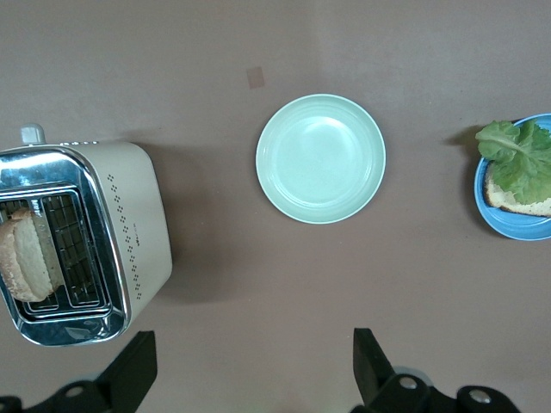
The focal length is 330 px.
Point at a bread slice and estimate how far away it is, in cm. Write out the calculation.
Location: (31, 274)
Edge pixels: (12, 215), (41, 301)
Span in the image = sqrt((41 - 12)**2 + (301 - 215)**2) = 91 px
Physical span ~ 10.1 cm
Depth = focal length * physical span / span in the image = 330 * 10.1 / 91 = 36.6 cm
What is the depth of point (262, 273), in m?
0.585
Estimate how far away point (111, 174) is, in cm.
40.7
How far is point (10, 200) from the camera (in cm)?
37.5
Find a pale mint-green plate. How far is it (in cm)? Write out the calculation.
Location: (320, 151)
Edge pixels: (256, 159), (385, 159)
Span in the image = 385 - 256 = 129 px
Physical span ~ 20.1 cm
Depth = focal length * physical span / span in the image = 330 * 20.1 / 129 = 51.4 cm
